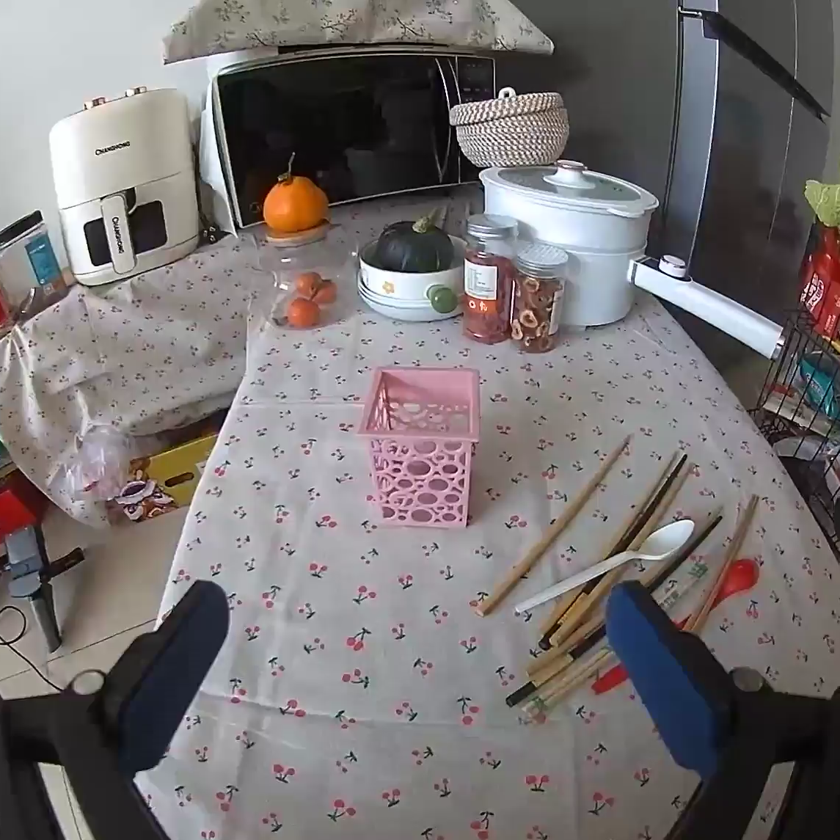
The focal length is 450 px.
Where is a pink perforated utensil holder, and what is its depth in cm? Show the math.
Pixel: (420, 415)
Edges: (416, 524), (420, 368)
Apparent span = sqrt((420 - 416)^2 + (524 - 368)^2) = 156 px
Real span ≈ 11.9 cm
Depth = focal length * real span / apparent span = 450 * 11.9 / 156 = 34.3 cm
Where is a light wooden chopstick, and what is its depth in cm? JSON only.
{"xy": [571, 510], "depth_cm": 34.8}
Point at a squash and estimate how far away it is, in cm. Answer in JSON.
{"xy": [294, 203], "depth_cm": 46.0}
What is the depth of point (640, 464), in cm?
38.5
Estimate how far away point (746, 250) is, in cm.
67.5
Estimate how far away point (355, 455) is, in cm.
40.6
